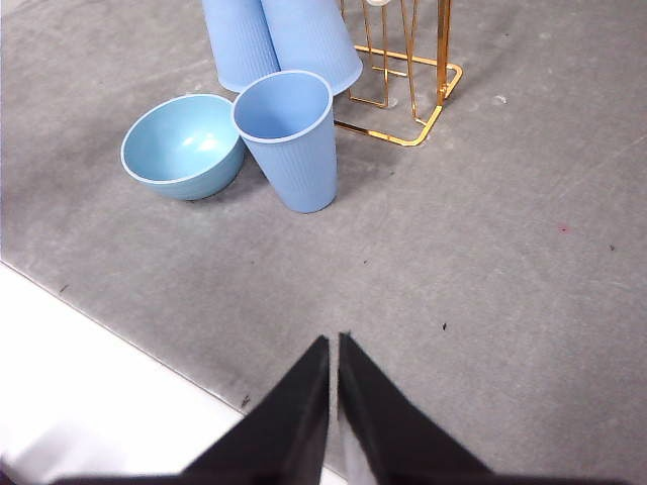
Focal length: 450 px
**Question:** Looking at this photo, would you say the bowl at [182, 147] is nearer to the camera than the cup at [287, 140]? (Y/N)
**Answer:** N

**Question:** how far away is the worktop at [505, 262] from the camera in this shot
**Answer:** 37.1 cm

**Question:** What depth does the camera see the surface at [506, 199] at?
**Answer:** 40.4 cm

